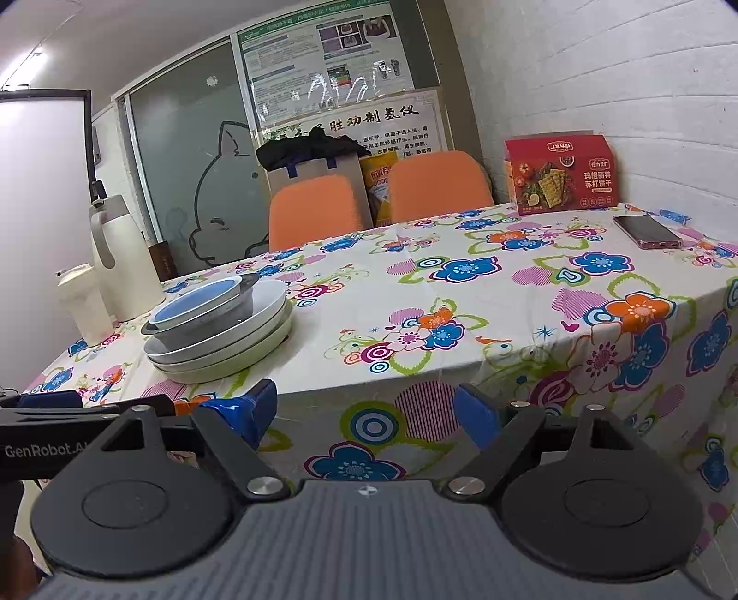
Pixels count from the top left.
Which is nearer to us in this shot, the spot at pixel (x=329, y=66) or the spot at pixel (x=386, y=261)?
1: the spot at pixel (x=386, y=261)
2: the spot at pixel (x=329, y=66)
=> 1
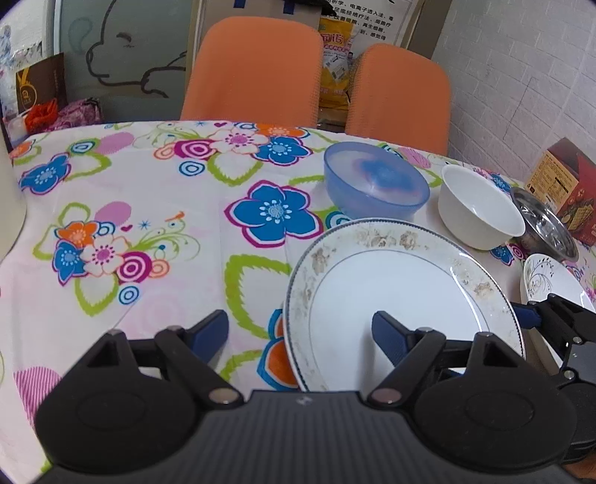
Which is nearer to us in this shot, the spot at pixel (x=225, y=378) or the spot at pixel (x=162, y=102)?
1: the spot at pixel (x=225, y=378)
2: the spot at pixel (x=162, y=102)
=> 1
